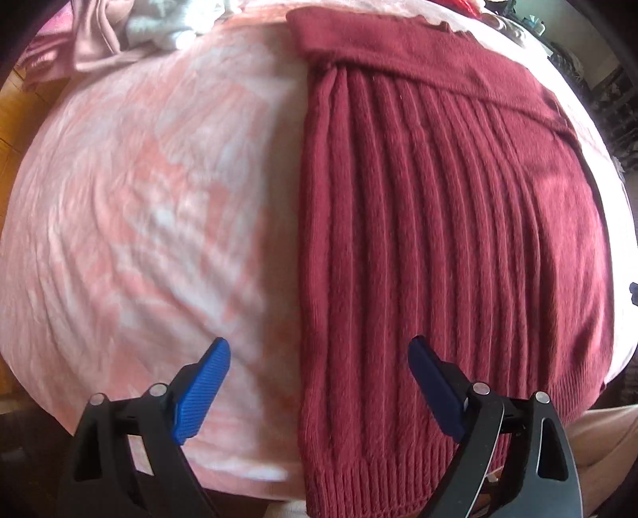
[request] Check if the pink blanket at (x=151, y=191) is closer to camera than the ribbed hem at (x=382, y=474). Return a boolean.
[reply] false
